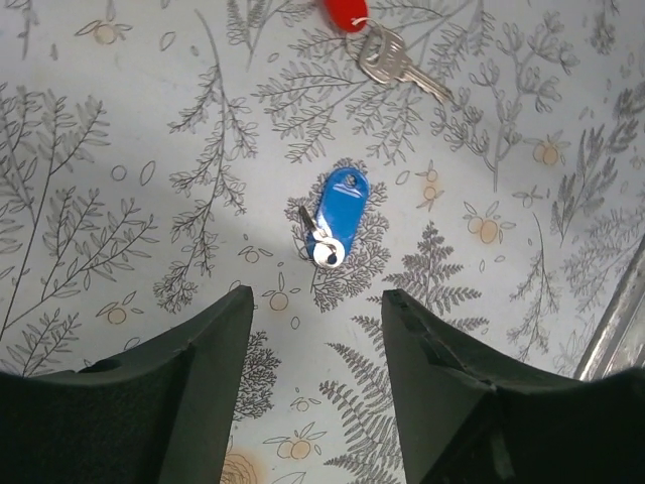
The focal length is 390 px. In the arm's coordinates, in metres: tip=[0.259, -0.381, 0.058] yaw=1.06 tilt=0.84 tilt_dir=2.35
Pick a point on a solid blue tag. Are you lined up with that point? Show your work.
Solid blue tag: at (346, 192)
Spot straight below the gripper: (290, 279)
Offset right in the picture: about 0.027 m
Offset up in the picture: about 0.042 m
Picture right, in the arm's axes = (cos(yaw), sin(yaw)) = (cos(1.06), sin(1.06)) = (0.489, 0.872)
Picture up, in the arm's axes = (-sin(yaw), cos(yaw)) = (-0.872, 0.489)
Move = offset right * picture right + offset up * picture up = 0.027 * (0.489, 0.872) + 0.042 * (-0.872, 0.489) = (-0.023, 0.044) m
Target = tip + move = (0.259, -0.381) + (-0.023, 0.044) = (0.236, -0.337) m
Length of the move = sqrt((-0.023)^2 + 0.044^2) = 0.050 m
Lined up (within 0.02 m)? 0.050 >= 0.02, so no
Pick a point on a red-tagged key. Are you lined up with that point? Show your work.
Red-tagged key: at (341, 15)
Spot straight below the gripper: (290, 279)
Offset right in the picture: about 0.021 m
Offset up in the picture: about 0.121 m
Picture right, in the arm's axes = (cos(yaw), sin(yaw)) = (cos(1.06), sin(1.06)) = (0.489, 0.872)
Picture up, in the arm's axes = (-sin(yaw), cos(yaw)) = (-0.872, 0.489)
Move = offset right * picture right + offset up * picture up = 0.021 * (0.489, 0.872) + 0.121 * (-0.872, 0.489) = (-0.095, 0.077) m
Target = tip + move = (0.259, -0.381) + (-0.095, 0.077) = (0.164, -0.304) m
Length of the move = sqrt((-0.095)^2 + 0.077^2) = 0.122 m
Lined up (within 0.02 m)? 0.122 >= 0.02, so no
